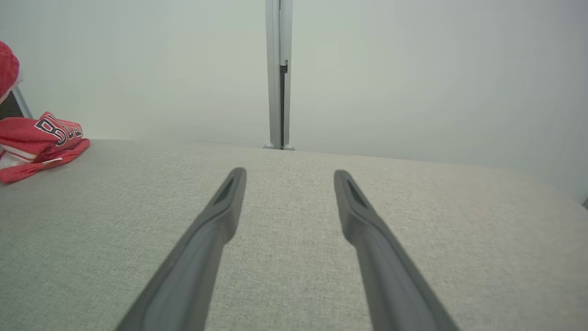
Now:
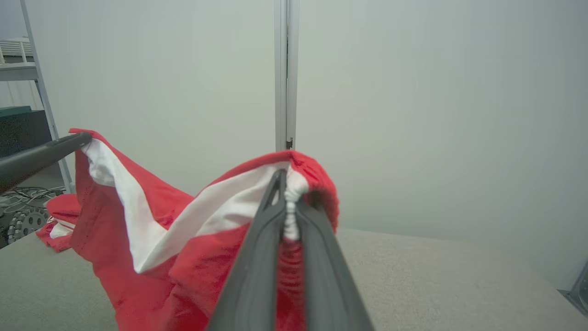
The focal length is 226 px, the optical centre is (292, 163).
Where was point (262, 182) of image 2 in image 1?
moved
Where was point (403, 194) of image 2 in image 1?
[410, 126]
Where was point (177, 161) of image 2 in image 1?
[153, 96]
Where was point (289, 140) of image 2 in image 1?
[284, 64]
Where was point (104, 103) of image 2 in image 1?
[59, 29]
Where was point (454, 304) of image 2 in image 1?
[489, 219]
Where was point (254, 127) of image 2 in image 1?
[241, 48]
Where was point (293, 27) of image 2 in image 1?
out of view
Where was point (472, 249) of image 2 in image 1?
[494, 171]
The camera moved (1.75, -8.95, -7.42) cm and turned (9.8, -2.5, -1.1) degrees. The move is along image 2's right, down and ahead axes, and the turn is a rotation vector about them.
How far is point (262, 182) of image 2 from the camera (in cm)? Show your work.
In image 1: it moved, so can't triangulate
Depth by eye: about 10.1 cm
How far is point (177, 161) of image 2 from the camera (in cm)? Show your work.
In image 1: (153, 96)
Lens distortion: small
Without the rotation = (153, 96) rotated by (-9.8, 2.5, 1.1) degrees = (172, 135)
Shift in y = 135 - 161 = -26 px
Pixels from centre = 135 - 163 = -28 px
Depth = (focal length * move down - pixels from centre * move ahead) / shift = (226 * (-8.95) - (-28) * (-7.42)) / (-26) = (-2022.7 - 207.76) / (-26) = -2230.46 / (-26) = 85.8 cm
